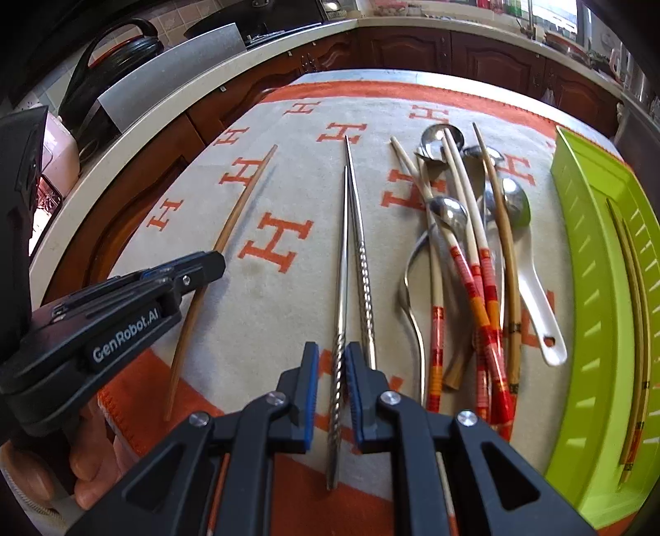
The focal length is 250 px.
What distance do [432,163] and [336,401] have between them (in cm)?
18.9

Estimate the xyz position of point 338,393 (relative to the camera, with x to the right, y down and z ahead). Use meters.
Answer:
(0.003, 0.054, 0.118)

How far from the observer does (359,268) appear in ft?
0.489

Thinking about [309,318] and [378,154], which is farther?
[378,154]

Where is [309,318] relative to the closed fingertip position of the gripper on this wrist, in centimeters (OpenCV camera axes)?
(-1.3, -1.7, 1.5)

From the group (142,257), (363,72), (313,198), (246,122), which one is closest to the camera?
(313,198)

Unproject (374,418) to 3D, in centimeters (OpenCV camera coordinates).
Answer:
(1.4, 4.4, 7.4)

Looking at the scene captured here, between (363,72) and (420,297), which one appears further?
(363,72)

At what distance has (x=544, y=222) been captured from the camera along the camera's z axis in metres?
0.139

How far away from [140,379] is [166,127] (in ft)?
1.245

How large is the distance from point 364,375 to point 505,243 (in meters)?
0.106

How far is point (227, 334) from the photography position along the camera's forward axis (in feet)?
0.493

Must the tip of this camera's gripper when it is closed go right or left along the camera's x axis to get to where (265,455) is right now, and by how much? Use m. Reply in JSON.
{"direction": "left", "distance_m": 0.018}

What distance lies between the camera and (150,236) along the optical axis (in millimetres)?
228

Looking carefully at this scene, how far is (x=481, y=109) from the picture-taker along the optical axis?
8.80 inches

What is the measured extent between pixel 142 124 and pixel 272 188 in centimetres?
27.6

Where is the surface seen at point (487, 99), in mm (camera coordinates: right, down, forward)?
(226, -268, 238)

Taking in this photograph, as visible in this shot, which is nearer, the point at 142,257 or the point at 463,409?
the point at 463,409

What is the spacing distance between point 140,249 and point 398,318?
0.272 metres

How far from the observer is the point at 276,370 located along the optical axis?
0.133 metres

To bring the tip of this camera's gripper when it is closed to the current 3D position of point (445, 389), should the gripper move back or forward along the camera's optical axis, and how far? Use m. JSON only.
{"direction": "back", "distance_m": 0.020}

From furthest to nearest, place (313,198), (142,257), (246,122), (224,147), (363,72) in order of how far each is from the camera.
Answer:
(363,72) → (246,122) → (224,147) → (142,257) → (313,198)

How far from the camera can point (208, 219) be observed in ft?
0.688

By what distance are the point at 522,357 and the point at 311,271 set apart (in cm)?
13.9

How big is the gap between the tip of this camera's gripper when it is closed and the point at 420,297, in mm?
57

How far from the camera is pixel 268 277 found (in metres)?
0.164

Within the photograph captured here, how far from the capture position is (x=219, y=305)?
16.2 centimetres
